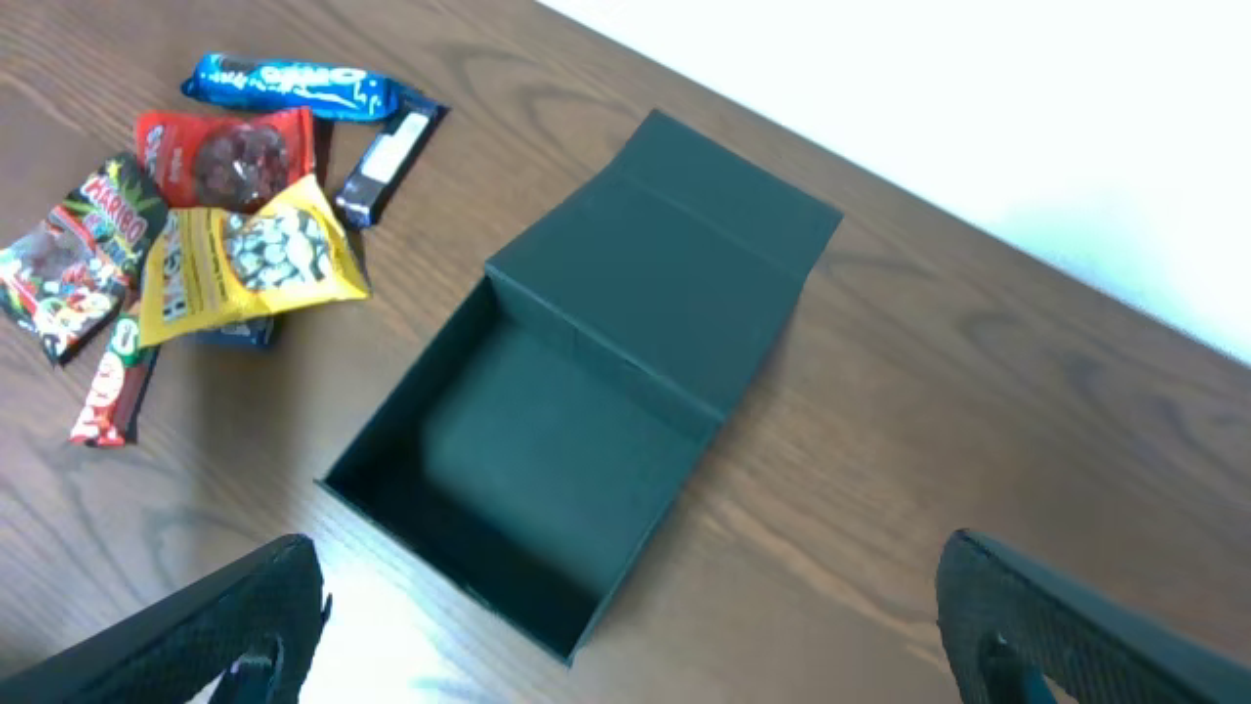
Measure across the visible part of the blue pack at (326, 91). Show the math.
True span ≈ 18.4 cm
Endpoints: (189, 76), (403, 100)
Apparent span = √((403 - 189)² + (100 - 76)²) = 215 px
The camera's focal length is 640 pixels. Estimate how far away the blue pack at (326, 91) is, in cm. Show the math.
Distance from the camera = focal length × true span / apparent span = 640 × 18.4 / 215 = 54.8 cm
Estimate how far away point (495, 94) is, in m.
0.595
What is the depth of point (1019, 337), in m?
0.532
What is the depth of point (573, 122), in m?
0.587
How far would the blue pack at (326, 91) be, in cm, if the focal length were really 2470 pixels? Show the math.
Distance from the camera = focal length × true span / apparent span = 2470 × 18.4 / 215 = 211.4 cm
